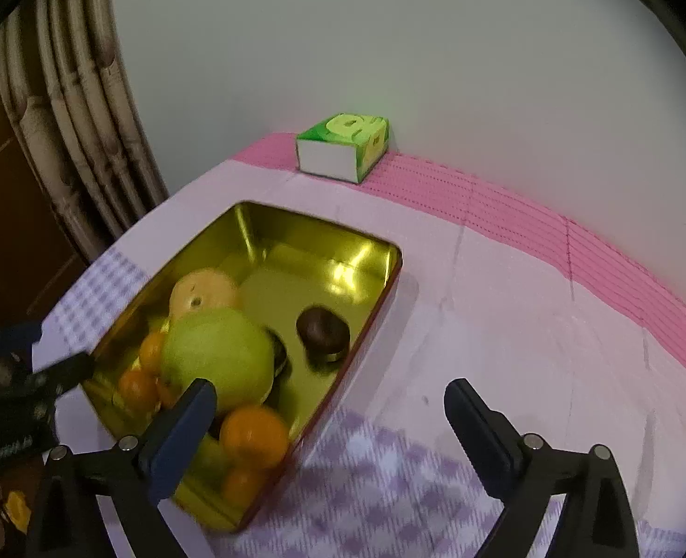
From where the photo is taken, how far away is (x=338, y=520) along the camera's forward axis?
0.439 ft

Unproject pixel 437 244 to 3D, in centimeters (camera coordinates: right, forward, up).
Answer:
(10.1, 29.7, 3.9)

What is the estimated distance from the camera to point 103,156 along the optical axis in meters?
0.666

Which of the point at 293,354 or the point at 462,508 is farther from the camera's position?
the point at 293,354

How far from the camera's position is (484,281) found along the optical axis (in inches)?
10.31

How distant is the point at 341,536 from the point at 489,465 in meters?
0.130

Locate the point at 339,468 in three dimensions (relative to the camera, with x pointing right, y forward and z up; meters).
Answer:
(-0.001, 0.158, -0.123)

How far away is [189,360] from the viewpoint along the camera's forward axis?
0.412ft

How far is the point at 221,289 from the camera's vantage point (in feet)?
0.656

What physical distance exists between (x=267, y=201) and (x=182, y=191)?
0.166 metres

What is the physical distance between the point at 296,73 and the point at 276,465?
21.77 inches

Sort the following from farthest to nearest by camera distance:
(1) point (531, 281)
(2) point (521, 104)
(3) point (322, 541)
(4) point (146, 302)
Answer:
(2) point (521, 104), (1) point (531, 281), (4) point (146, 302), (3) point (322, 541)

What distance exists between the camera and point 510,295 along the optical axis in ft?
0.819

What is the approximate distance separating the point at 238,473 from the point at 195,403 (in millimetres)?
79

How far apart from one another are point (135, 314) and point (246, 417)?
150mm

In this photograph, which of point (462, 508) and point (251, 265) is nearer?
point (462, 508)

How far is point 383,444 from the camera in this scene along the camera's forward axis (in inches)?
6.65

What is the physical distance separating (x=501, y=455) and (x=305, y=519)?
0.144 m

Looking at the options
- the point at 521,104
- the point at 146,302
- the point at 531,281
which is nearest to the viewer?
the point at 146,302

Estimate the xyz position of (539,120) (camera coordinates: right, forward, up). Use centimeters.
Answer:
(27.3, 28.3, 22.4)

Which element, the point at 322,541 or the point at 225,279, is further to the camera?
the point at 225,279

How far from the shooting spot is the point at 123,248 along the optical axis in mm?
309

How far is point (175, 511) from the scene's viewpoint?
12.6cm
